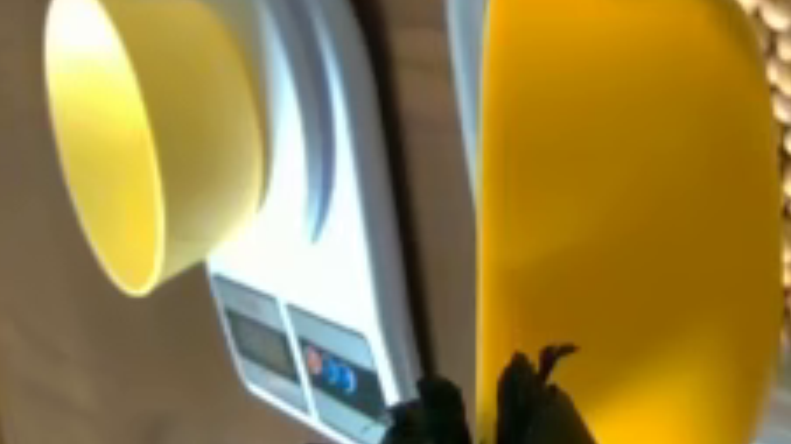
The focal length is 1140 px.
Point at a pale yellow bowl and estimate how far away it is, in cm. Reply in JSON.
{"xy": [155, 103], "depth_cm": 38.3}
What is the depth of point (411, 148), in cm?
40.8
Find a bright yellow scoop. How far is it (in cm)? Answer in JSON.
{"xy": [628, 162], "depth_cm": 11.9}
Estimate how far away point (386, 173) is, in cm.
41.2
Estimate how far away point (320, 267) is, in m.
0.433
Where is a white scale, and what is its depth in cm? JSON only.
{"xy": [309, 277], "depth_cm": 44.2}
